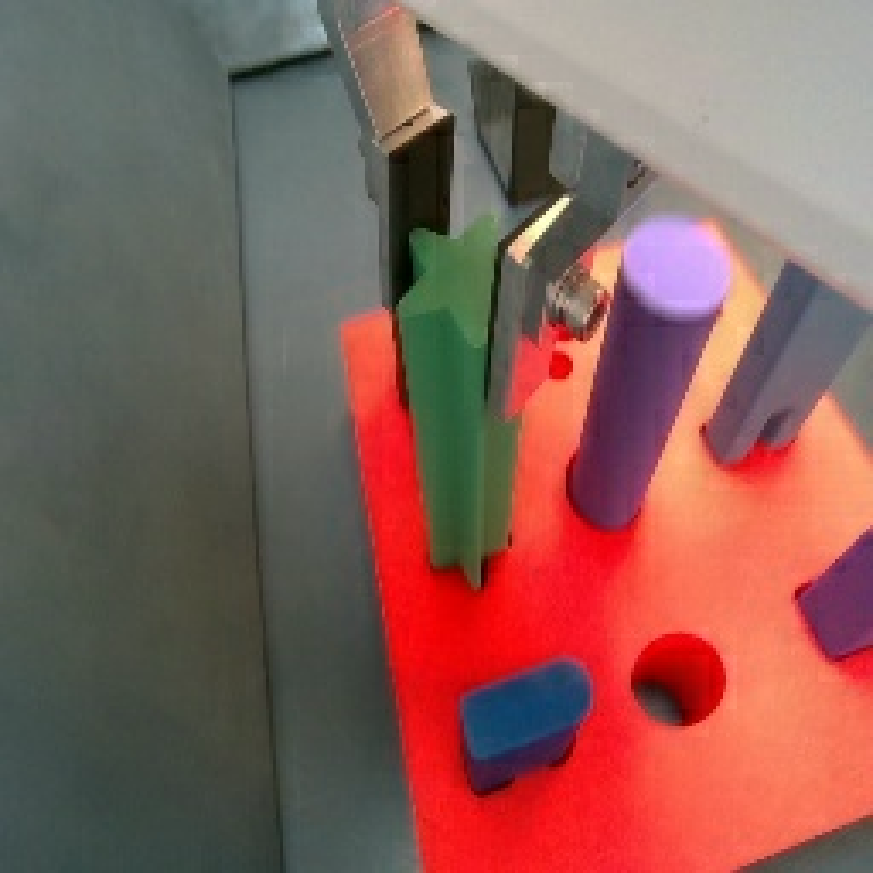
Give your best guess for how wide the purple cylinder at (x=673, y=277) is.
Answer:
2.8 centimeters
Give me the range from the camera to the purple cylinder at (x=673, y=277).
Answer:
16.3 centimeters
